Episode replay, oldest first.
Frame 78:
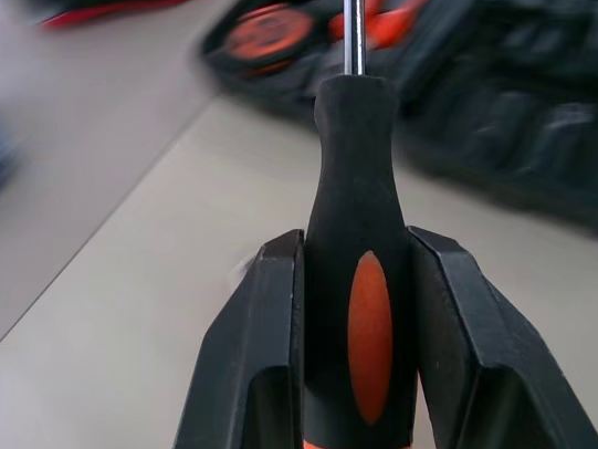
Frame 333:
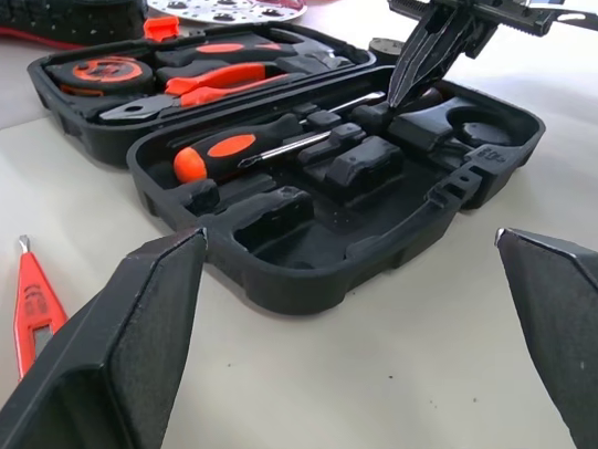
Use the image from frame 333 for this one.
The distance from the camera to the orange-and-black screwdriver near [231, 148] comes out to 10 inches.
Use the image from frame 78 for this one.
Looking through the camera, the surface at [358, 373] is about 3 inches away.
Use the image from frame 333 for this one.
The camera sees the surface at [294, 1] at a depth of 22 inches.
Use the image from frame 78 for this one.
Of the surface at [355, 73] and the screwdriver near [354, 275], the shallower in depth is the screwdriver near [354, 275].
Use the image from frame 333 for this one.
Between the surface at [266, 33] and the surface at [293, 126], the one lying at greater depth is the surface at [266, 33].
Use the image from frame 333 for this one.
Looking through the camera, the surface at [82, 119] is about 10 inches away.
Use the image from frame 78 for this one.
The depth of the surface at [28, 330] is 10 inches.
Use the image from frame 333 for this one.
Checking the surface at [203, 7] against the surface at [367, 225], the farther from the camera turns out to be the surface at [203, 7].
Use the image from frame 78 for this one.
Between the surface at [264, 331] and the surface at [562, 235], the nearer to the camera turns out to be the surface at [264, 331].
